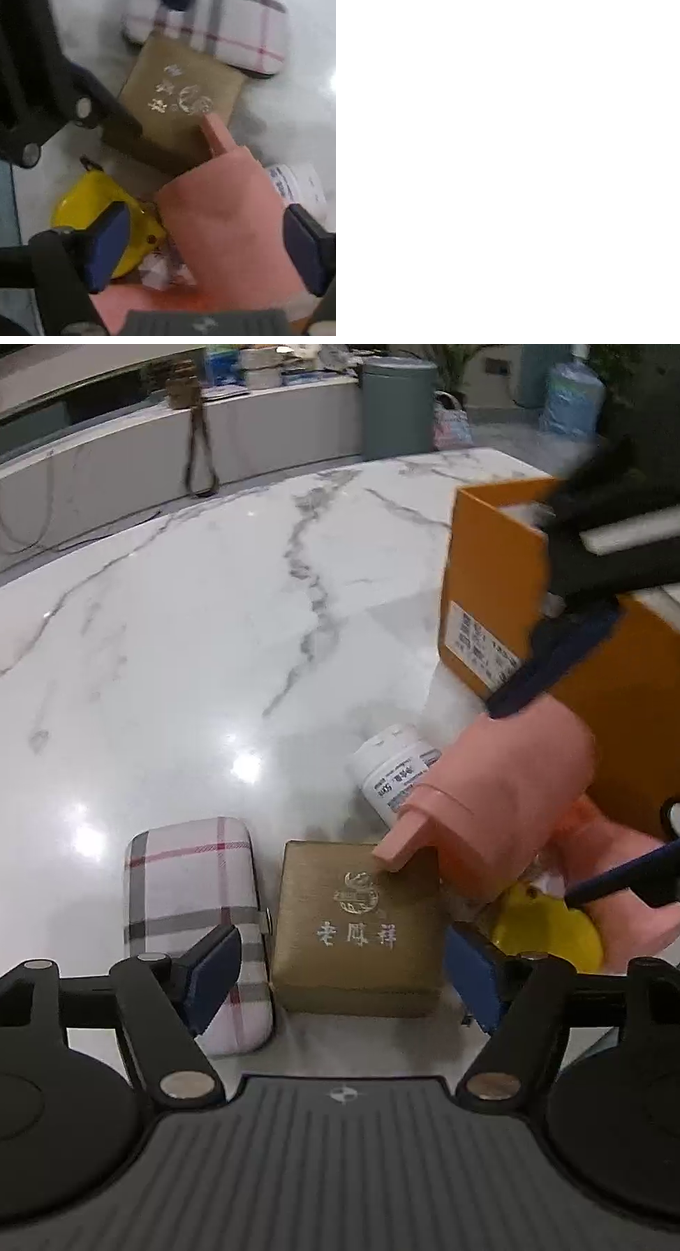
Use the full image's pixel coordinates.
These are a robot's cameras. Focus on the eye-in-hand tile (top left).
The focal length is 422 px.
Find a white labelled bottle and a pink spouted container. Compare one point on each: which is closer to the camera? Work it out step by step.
White labelled bottle: pixel (299, 183), depth ≈ 23.6 cm
Pink spouted container: pixel (220, 211), depth ≈ 17.5 cm
Comparison: 17.5 < 23.6
Closer to the camera: pink spouted container
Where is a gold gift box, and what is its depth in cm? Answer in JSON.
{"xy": [181, 93], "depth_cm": 21.3}
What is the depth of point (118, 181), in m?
0.233
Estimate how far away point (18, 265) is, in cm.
8.1
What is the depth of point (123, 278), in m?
0.210
